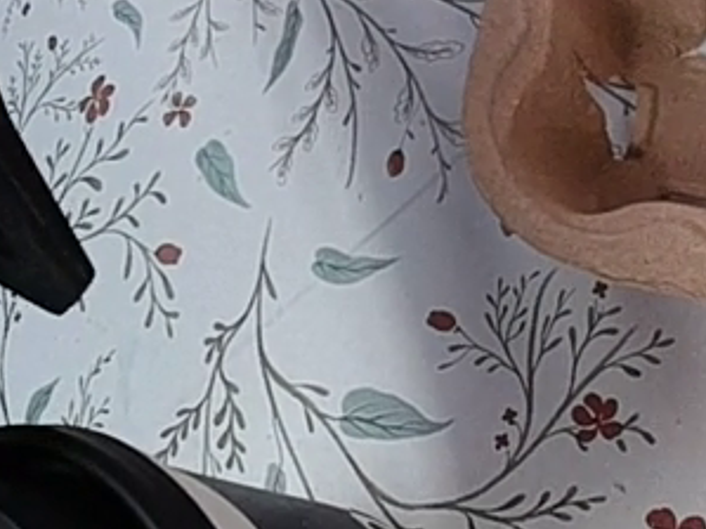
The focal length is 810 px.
Quick one: the spot at pixel (648, 194) or the spot at pixel (438, 93), which is farther out from the camera?
Answer: The spot at pixel (438, 93)
Tell me the distance from the camera to the spot at pixel (685, 34). I need it in cm.
Answer: 20 cm
Estimate how far from the lens the spot at pixel (50, 461) is. I need it in cm.
Answer: 12 cm
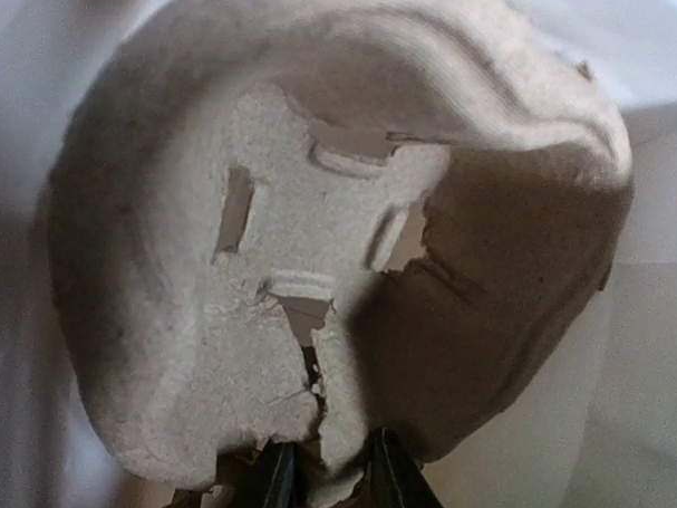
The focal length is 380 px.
Tell me the distance from the camera to the spot at pixel (451, 389). I need it in cm.
Answer: 10 cm
Estimate how far from the lens the spot at pixel (380, 427) is. I need it in cm.
Answer: 10 cm
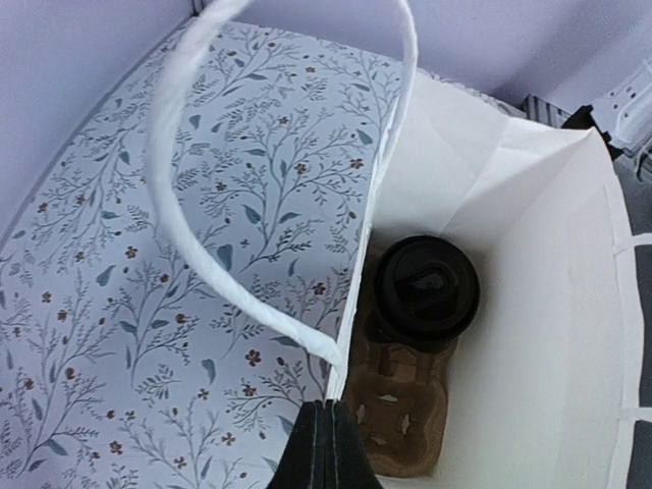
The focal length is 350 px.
Tell me the distance from the camera to the spot at pixel (435, 165). I need it in cm.
Answer: 20 cm
Estimate how far from the lens the spot at pixel (234, 357) is. I need it in cm.
Answer: 35 cm
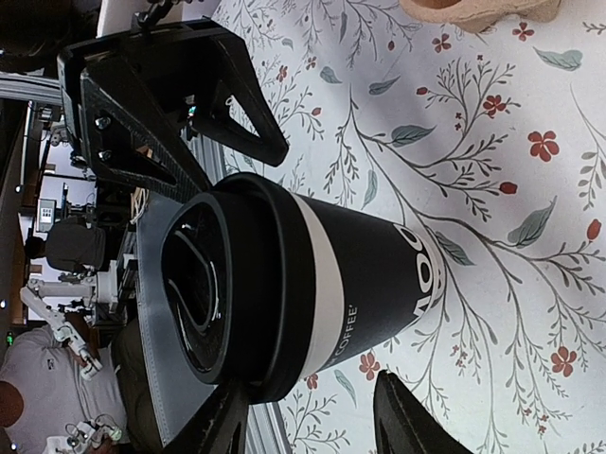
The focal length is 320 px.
Tell me the distance from the camera to the spot at pixel (364, 172). I need it in cm.
Answer: 22 cm
Estimate how far from the lens the spot at pixel (418, 114) is. I need it in cm.
Answer: 18 cm
